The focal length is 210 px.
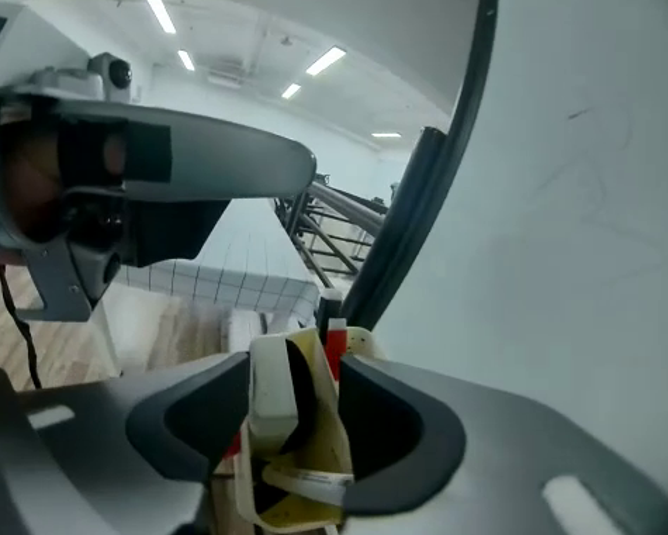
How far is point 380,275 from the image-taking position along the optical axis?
0.596ft

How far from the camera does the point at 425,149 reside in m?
0.14

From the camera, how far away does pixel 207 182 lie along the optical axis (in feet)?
0.21

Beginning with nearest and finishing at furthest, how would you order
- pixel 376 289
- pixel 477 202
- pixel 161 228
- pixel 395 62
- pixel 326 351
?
pixel 161 228
pixel 477 202
pixel 326 351
pixel 376 289
pixel 395 62

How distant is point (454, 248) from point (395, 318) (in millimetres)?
70

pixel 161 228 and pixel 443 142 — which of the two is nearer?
pixel 161 228

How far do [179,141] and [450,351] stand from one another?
170mm

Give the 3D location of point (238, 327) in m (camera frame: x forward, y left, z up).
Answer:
(1.284, 0.617, -0.403)

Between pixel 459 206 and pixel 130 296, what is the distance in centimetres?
181.0

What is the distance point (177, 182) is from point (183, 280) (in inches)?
24.46

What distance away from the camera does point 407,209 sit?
0.526 feet

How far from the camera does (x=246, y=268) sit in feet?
2.08

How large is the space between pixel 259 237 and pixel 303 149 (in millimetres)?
893

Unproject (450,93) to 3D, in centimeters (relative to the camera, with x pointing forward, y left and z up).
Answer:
(157.9, -118.2, 161.2)

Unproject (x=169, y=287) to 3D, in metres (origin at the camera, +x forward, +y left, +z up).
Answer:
(0.525, 0.490, -0.070)

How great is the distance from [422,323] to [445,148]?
4.97 inches

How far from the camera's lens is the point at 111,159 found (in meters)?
0.04

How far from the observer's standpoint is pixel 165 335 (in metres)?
1.01

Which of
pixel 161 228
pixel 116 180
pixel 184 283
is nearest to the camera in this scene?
pixel 116 180

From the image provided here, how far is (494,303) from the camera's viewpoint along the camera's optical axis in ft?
0.35

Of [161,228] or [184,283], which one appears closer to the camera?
[161,228]

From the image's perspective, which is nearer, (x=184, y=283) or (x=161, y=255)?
(x=161, y=255)

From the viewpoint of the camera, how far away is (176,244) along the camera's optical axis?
0.11m
